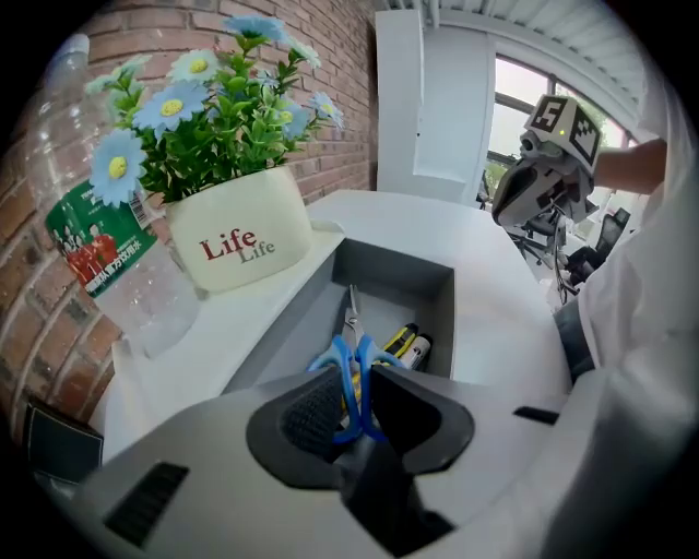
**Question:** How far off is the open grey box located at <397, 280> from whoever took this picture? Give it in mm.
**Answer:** 187 mm from the camera.

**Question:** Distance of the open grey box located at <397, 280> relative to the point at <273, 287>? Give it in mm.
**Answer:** approx 131 mm

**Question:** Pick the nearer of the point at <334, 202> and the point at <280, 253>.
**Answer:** The point at <280, 253>.

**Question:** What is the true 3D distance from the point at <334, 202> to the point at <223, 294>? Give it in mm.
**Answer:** Straight line: 475 mm.

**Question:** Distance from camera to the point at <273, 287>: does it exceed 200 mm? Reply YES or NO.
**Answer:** NO.

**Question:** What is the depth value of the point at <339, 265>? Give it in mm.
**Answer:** Its depth is about 207 mm.

